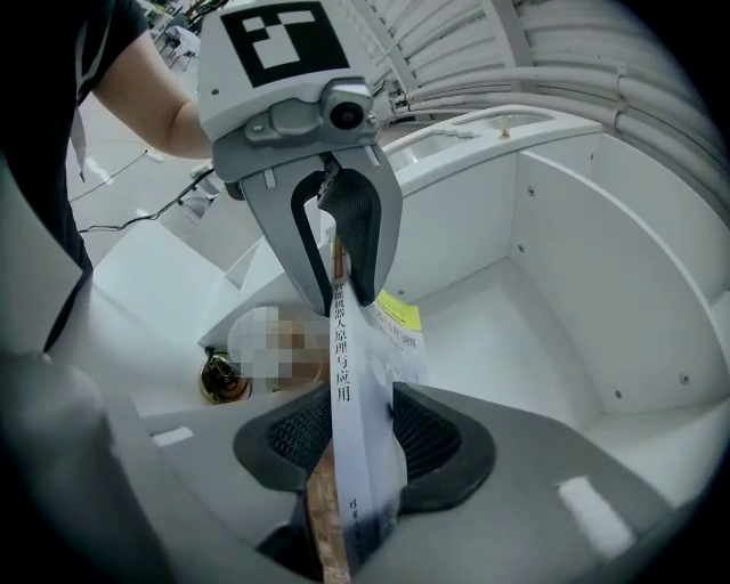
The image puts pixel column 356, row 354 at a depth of 9.0cm.
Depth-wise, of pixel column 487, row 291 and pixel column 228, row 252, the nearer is pixel column 487, row 291.
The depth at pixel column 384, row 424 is 8.3cm.
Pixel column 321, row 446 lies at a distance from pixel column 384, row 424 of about 3.6cm.
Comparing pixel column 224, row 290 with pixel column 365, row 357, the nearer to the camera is pixel column 365, row 357.
